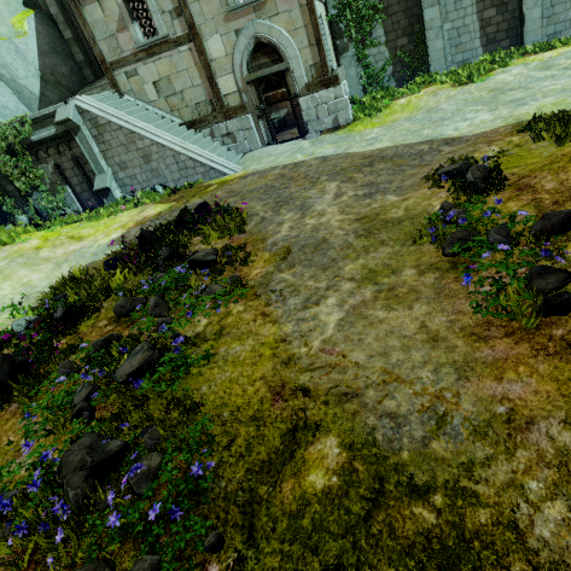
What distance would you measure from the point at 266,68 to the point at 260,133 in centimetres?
233

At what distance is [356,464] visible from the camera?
9.90ft

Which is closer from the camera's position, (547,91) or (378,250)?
(378,250)

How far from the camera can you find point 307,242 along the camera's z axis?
692 centimetres

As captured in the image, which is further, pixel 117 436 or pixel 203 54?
pixel 203 54

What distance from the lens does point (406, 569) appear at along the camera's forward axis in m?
2.33

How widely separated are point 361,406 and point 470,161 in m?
6.42

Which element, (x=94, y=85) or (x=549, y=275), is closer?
(x=549, y=275)

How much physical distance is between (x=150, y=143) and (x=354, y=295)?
11787mm

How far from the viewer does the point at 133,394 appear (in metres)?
4.75

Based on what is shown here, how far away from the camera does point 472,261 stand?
4792mm

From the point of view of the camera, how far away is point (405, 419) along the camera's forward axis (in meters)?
3.21

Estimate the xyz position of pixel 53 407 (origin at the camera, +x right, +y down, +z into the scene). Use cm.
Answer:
(-268, 142, 467)

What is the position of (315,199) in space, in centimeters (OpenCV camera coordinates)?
(72, -197, 882)

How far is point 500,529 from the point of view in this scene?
2328 mm

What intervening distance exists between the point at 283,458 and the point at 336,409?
2.07 feet

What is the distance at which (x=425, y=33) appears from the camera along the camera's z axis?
15.7 meters

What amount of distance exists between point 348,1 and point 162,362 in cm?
1763

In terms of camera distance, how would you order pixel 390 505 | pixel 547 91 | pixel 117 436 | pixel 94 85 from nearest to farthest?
1. pixel 390 505
2. pixel 117 436
3. pixel 547 91
4. pixel 94 85

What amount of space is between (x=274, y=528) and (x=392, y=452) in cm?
104

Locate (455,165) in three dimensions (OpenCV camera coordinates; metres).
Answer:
(3.33, -2.33, 7.33)

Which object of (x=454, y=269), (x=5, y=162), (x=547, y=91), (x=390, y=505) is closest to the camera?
(x=390, y=505)

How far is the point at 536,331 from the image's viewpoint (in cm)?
341
